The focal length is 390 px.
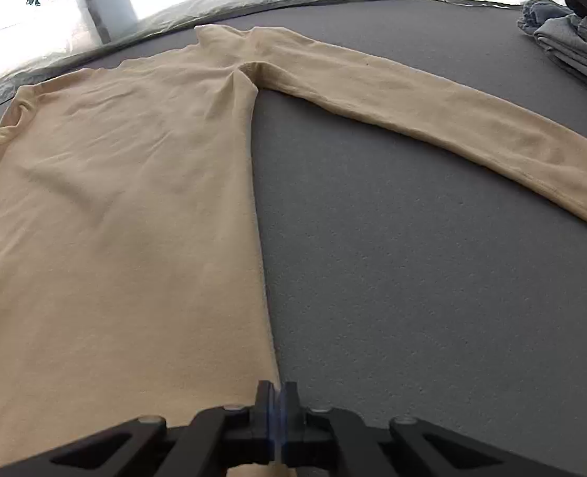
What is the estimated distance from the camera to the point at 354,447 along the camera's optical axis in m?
0.072

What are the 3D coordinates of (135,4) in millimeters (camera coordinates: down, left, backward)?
(-377, 238, -499)

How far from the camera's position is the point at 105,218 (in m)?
0.255

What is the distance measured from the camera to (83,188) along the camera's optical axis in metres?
0.282

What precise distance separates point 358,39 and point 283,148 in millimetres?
226

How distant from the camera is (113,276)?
0.221 meters

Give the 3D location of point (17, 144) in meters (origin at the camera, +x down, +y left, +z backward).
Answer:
(-0.127, 0.331, -0.380)

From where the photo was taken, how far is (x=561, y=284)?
0.182m

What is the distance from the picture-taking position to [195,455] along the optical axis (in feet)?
0.216

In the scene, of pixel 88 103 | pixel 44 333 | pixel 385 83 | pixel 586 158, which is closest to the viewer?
pixel 44 333

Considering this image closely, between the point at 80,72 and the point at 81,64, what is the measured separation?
99mm

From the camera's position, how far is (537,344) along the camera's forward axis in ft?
0.534

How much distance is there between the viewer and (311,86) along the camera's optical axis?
1.068 feet

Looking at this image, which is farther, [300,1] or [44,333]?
[300,1]

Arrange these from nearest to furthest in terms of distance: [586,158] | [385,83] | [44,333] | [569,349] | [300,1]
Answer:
[569,349] < [44,333] < [586,158] < [385,83] < [300,1]

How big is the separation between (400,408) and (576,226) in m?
0.169

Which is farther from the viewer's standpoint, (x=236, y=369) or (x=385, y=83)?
(x=385, y=83)

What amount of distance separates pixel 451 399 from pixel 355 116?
214mm

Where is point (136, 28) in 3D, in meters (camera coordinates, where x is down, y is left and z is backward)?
(-0.345, 0.242, -0.527)

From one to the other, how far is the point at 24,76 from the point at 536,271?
77.4 cm

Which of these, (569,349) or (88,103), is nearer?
(569,349)

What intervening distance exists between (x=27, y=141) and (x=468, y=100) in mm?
465

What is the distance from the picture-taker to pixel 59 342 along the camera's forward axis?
195 mm
